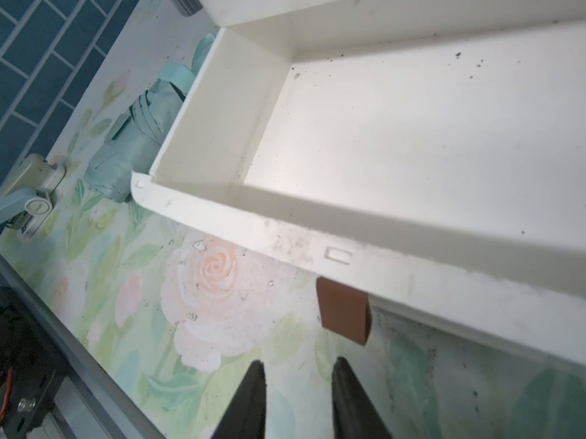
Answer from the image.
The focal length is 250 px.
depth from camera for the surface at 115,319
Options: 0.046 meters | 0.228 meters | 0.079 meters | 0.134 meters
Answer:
0.228 meters
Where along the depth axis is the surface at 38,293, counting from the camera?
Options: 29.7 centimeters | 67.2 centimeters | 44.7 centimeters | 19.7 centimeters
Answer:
29.7 centimeters
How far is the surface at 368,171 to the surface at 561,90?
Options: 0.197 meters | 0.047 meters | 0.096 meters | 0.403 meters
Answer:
0.096 meters
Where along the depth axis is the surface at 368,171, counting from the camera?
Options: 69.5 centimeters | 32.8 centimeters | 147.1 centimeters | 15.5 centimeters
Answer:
15.5 centimeters
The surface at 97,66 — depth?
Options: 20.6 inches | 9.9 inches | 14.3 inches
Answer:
20.6 inches
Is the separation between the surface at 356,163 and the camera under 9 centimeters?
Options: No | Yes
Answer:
No
